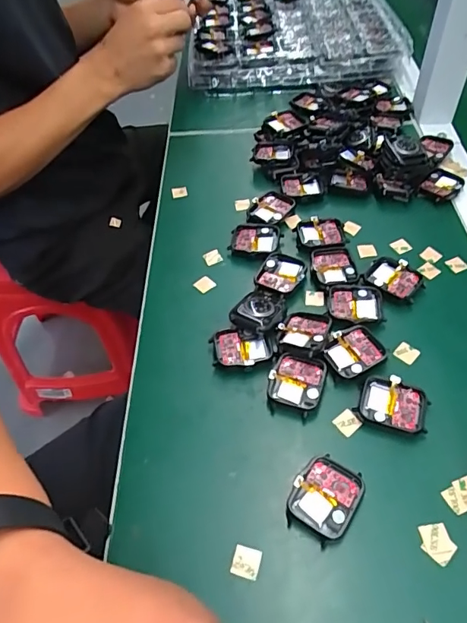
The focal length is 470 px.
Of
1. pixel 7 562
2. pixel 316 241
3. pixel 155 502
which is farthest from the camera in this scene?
pixel 316 241

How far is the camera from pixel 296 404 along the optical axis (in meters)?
0.33

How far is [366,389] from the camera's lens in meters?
0.33

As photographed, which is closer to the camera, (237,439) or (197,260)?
(237,439)

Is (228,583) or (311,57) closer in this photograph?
(228,583)

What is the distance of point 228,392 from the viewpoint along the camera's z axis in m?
0.35

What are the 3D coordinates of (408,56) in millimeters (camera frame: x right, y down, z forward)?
(230, -334, 604)

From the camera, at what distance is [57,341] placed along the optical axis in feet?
4.41

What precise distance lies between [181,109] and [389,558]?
58.5 centimetres

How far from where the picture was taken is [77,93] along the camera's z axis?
0.56 meters

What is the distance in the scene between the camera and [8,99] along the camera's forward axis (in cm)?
56.6

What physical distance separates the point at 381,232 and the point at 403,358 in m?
0.14

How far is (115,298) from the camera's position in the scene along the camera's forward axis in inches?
29.97

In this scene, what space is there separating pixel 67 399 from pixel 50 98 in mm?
697

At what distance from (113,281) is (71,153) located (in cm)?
20.4

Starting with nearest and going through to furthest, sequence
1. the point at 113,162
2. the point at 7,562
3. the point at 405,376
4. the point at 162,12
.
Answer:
the point at 7,562 < the point at 405,376 < the point at 162,12 < the point at 113,162

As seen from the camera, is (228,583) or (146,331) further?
(146,331)

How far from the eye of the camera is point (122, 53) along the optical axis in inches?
21.91

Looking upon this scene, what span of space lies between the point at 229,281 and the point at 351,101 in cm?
32.0

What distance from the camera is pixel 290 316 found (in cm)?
38.1

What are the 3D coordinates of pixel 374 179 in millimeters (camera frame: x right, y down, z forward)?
(144, -134, 473)

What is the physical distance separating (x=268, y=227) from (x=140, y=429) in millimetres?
219

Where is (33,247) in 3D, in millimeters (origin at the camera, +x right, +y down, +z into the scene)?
(-301, -97, 719)
